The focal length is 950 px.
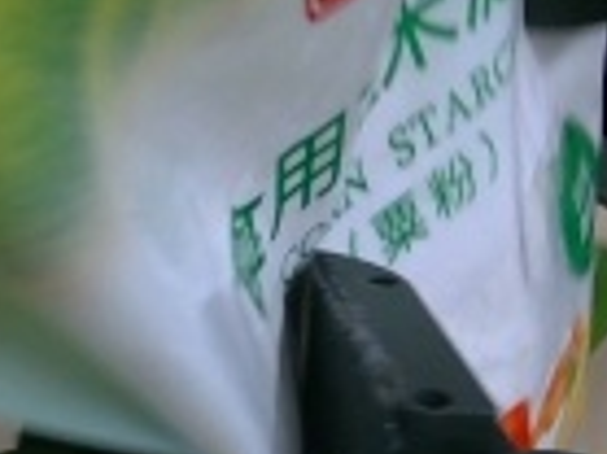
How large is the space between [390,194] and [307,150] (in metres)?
0.017

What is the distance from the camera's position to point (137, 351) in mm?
74

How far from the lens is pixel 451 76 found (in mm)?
127

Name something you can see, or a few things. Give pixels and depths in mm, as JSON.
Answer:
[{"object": "bag", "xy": [106, 80], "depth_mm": 69}]

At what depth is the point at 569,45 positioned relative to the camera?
152 mm

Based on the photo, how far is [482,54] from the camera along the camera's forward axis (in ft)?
0.430

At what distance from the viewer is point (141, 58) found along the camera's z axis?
0.072 m

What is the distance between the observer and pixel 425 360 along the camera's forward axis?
0.272ft

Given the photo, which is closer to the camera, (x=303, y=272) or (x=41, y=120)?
(x=41, y=120)

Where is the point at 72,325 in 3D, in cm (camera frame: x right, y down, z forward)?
(-1.8, 0.7, 7.0)

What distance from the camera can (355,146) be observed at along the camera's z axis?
0.325ft

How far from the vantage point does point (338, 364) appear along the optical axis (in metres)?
0.088

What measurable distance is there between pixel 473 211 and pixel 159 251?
0.056 m

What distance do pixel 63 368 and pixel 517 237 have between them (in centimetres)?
7.8

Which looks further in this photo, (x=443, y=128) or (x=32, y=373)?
(x=443, y=128)

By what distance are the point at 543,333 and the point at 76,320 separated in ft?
0.314

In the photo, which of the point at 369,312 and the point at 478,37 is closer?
the point at 369,312

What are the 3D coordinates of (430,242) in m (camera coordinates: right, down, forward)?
(0.014, 0.002, 0.115)
